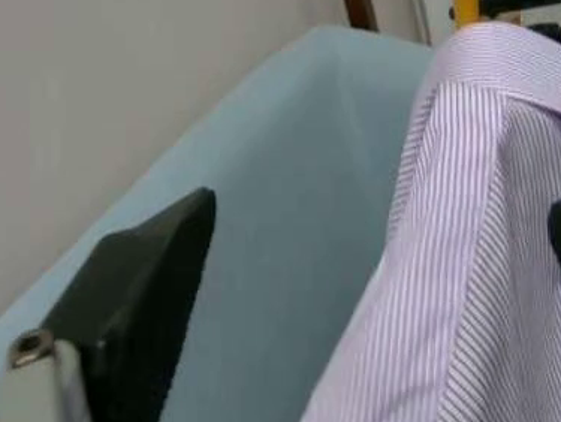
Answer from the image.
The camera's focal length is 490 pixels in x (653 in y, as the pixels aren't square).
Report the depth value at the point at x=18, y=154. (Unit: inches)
21 in.

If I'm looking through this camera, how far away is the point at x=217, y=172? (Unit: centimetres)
60 cm.

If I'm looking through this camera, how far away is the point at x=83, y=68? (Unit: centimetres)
59 cm.

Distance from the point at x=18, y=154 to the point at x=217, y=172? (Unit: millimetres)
206 mm.

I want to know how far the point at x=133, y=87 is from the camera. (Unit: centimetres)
64 cm.

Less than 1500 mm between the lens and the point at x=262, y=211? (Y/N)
Y.

